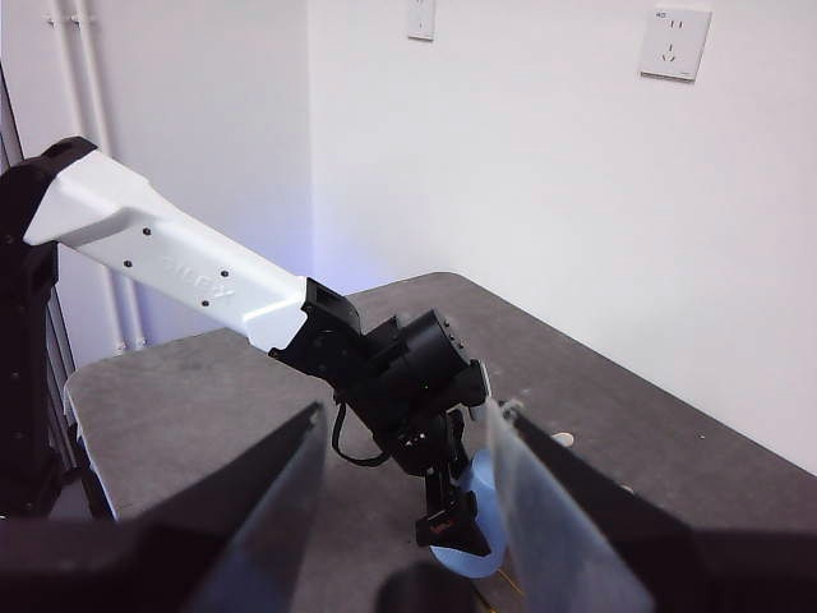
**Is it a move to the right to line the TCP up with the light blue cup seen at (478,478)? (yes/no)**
yes

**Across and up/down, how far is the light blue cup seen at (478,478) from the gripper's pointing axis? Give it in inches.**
Right: 2.1 in, then down: 10.3 in.

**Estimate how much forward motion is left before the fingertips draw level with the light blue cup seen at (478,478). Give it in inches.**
Approx. 12.7 in.

